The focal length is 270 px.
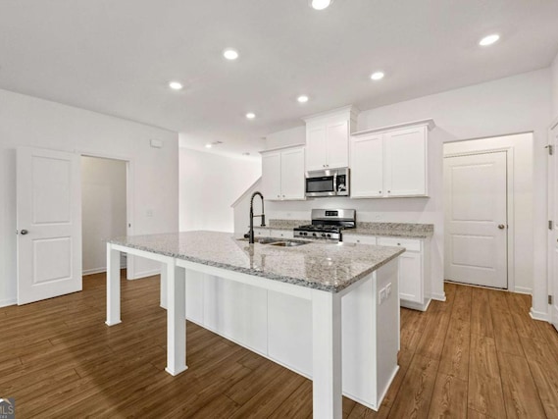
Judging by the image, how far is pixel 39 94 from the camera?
10.9 ft

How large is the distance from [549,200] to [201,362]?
3.64 m

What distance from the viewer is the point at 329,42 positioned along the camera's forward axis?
2.43m

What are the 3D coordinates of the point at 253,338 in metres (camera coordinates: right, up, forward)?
(-0.21, -1.05, 2.24)

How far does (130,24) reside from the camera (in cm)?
210

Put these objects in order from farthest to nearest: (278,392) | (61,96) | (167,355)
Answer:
(61,96), (167,355), (278,392)

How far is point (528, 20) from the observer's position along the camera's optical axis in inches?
88.1

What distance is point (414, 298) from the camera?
3196mm

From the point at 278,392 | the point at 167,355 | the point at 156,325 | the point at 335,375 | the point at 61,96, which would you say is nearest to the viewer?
the point at 335,375

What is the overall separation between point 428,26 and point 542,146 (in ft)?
6.48

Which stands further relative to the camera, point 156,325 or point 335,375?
point 156,325

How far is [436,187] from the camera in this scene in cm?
364

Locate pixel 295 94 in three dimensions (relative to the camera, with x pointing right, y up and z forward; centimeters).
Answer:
(21, 146, 352)

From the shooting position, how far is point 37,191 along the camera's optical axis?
11.0 ft

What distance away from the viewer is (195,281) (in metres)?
2.72

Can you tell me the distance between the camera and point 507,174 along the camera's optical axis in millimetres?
4110

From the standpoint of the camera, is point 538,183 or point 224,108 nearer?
point 538,183

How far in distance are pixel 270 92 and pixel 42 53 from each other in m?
2.31

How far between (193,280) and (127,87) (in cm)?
241

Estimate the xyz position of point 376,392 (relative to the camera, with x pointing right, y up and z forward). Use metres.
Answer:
(0.57, -1.08, 1.65)

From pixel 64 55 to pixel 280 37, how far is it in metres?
2.04

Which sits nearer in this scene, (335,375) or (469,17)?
(335,375)

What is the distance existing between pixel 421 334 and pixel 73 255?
4361 millimetres
